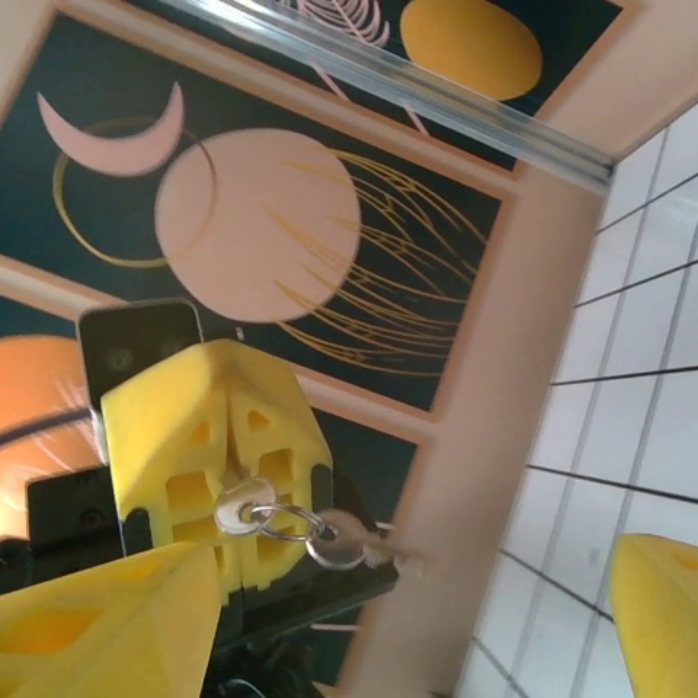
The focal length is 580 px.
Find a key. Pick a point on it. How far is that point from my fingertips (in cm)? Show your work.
Where the fingertips would meet: at (413, 567), depth ≈ 9.3 cm
Key: at (250, 493), depth ≈ 13.6 cm
Ahead = object depth - fingertip depth = 13.6 - 9.3 = 4.3 cm
Right of the fingertips ≈ -3.8 cm
Down from the fingertips ≈ -0.2 cm
Distance = √(ahead² + right² + down²) = √(4.3² + (-3.8)² + (-0.2)²) = 5.7 cm
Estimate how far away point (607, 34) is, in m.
0.59
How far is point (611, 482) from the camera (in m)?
0.50
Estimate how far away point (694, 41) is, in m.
0.56
